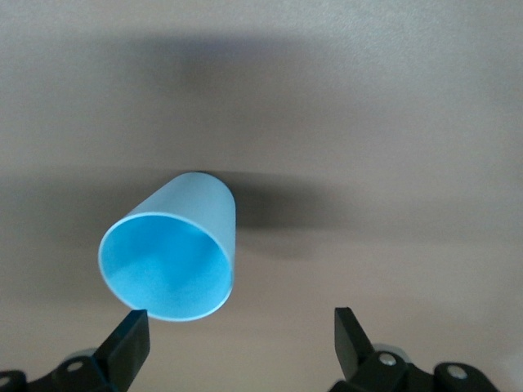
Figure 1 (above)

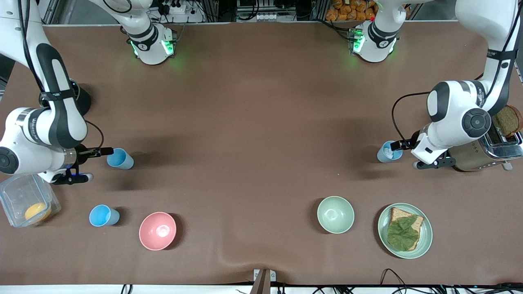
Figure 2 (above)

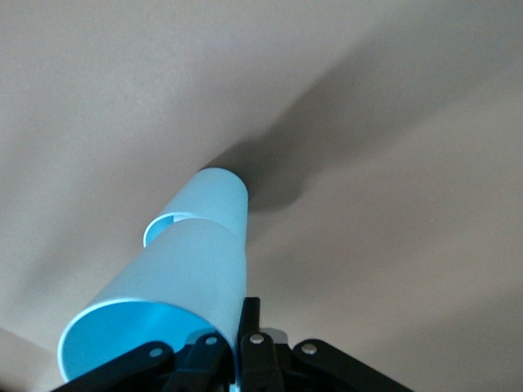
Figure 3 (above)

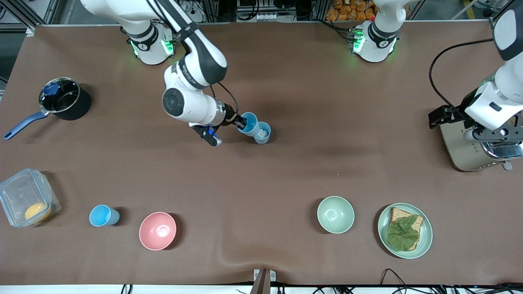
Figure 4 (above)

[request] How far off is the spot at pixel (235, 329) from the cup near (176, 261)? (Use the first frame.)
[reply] 12.2 centimetres.
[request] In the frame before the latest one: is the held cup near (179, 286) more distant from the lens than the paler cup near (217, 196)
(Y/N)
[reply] N.
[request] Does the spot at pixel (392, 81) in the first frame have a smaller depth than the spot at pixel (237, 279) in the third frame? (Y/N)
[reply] N.
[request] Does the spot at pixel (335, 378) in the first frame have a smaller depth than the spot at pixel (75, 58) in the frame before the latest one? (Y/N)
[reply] N.
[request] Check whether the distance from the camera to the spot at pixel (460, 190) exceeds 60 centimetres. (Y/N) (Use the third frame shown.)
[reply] N.
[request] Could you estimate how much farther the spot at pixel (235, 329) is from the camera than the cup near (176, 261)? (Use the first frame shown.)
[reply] 8.1 centimetres.
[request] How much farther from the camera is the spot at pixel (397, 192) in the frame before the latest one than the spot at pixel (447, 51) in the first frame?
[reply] 8.4 centimetres.
